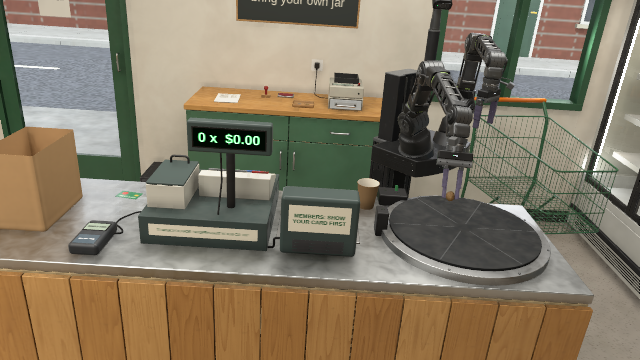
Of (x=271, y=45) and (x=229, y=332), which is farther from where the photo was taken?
(x=271, y=45)

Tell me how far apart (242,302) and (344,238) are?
14.23 inches

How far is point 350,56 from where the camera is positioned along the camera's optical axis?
11.309ft

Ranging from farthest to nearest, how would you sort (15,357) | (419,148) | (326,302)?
(419,148) → (15,357) → (326,302)

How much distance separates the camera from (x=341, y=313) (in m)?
1.484

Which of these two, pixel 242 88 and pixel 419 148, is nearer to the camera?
pixel 419 148

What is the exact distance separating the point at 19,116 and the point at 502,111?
352.5 cm

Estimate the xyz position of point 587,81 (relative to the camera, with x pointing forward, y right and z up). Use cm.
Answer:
(346.7, 186.1, 68.5)

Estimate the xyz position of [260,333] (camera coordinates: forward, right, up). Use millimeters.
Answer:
(1537, -184, -474)

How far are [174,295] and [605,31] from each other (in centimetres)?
329.6

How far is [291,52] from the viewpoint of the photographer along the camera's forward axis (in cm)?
344.3

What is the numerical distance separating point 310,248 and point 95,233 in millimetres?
665

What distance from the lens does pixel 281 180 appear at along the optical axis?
10.804ft

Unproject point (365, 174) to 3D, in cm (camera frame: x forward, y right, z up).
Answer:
(326.6, 29.8, 3.6)

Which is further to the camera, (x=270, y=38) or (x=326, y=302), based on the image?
(x=270, y=38)

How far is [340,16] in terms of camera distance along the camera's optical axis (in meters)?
3.336

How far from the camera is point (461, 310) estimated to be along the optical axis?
57.96 inches

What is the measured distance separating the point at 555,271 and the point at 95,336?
1448 millimetres

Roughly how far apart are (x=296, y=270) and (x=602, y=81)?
118.67 inches

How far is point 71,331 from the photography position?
60.16 inches

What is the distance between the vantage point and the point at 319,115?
3.101m

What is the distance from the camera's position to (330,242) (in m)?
1.548

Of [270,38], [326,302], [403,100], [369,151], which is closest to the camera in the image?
[326,302]
